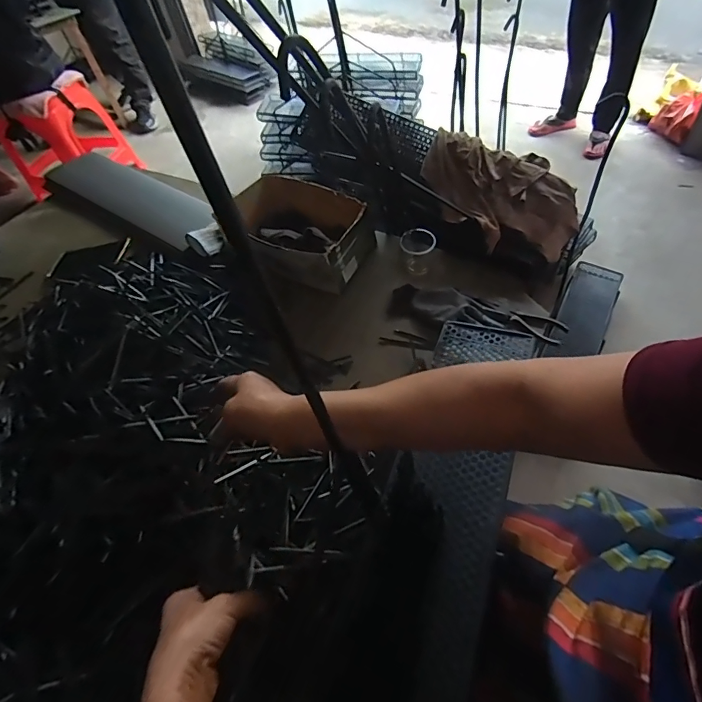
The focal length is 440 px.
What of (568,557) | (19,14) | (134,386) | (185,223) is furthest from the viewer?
(19,14)

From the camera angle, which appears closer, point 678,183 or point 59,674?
point 59,674

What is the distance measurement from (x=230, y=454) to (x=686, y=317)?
1.520 meters

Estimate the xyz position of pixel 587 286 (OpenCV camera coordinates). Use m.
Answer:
(0.819, -0.226, 1.388)

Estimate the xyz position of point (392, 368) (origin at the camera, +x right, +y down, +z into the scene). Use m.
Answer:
(0.078, 0.024, 0.761)

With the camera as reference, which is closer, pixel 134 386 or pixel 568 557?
pixel 568 557

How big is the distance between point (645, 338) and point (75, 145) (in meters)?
2.487

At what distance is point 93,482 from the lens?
1.940 feet

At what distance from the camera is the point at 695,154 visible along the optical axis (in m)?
1.778

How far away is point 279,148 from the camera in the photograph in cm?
197.1

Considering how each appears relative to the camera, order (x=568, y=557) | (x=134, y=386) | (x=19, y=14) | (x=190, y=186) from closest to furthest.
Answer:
(x=568, y=557), (x=134, y=386), (x=190, y=186), (x=19, y=14)

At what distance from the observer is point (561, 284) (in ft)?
4.547

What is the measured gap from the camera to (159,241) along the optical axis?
0.973m

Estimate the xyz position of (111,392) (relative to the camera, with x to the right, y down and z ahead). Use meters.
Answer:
(-0.318, 0.048, 0.647)

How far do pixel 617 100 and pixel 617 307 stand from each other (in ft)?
3.897

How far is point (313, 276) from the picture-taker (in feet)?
2.834

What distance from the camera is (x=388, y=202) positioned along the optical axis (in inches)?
34.75

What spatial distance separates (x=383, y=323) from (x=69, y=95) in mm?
2027

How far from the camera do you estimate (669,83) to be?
196.5 centimetres

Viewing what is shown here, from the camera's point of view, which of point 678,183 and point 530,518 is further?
point 678,183

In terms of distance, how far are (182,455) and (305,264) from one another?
16.48 inches

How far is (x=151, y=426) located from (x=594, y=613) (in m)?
0.546

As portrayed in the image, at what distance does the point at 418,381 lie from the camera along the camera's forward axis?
1.285ft
